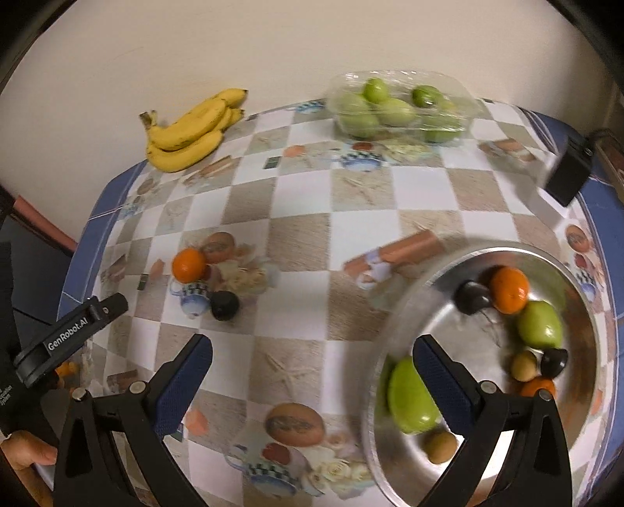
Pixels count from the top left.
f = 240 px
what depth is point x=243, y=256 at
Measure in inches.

9.6 in.

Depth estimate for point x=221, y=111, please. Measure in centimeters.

31.0 cm.

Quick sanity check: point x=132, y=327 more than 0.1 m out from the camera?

Yep.

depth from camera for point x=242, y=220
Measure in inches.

10.4 in.

